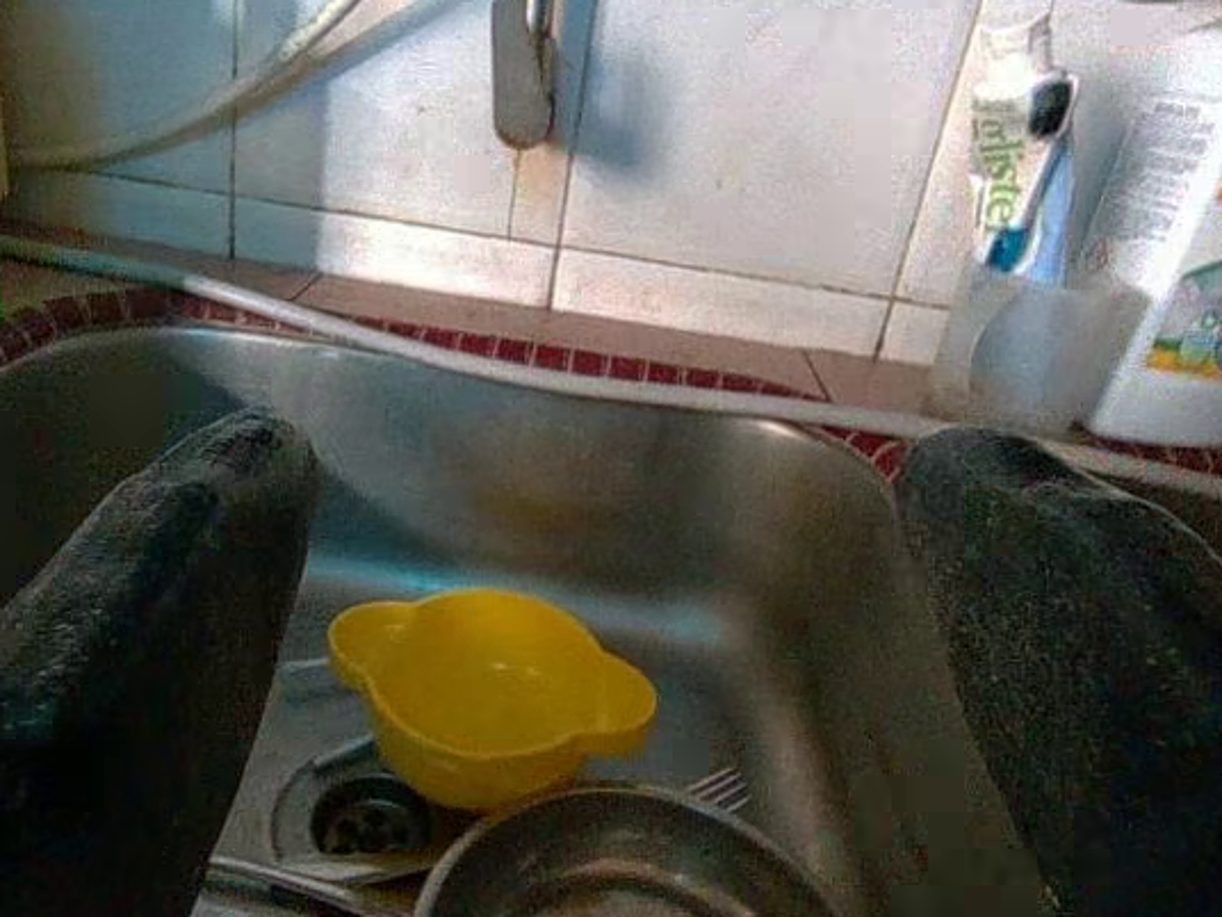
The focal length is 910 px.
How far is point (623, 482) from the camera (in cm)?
46.5
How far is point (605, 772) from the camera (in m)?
0.397
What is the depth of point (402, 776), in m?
0.375
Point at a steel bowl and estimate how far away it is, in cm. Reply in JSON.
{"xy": [634, 872], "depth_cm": 34.8}
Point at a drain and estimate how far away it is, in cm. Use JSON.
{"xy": [372, 810], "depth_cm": 38.1}
